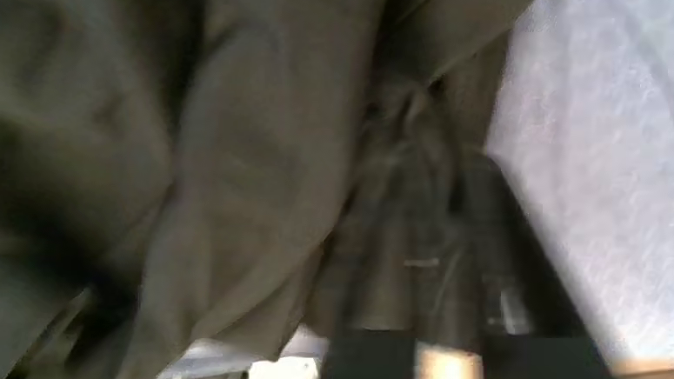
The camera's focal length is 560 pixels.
The distance between the camera and the surface at (621, 209) comes out to 7 in.
The distance between the camera and the surface at (533, 162) comes out to 7 in.
The distance between the camera and the surface at (602, 218) comes out to 7 in.
